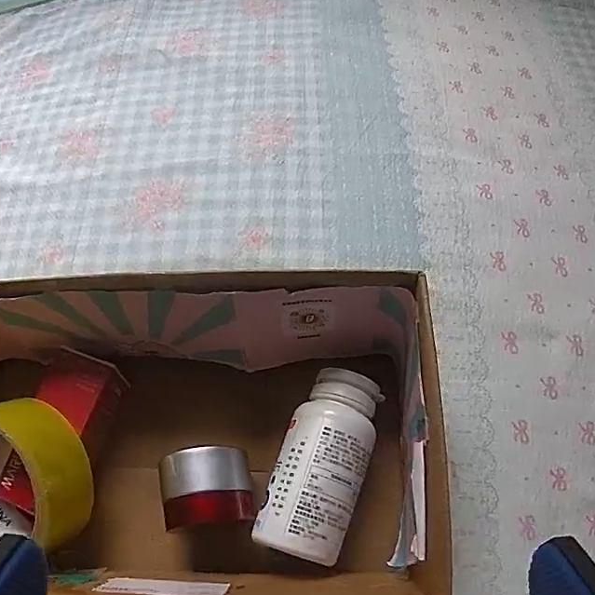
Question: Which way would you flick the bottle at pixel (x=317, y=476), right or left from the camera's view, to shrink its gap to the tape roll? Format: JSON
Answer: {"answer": "left"}

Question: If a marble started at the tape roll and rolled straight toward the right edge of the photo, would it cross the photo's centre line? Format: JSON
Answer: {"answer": "yes"}

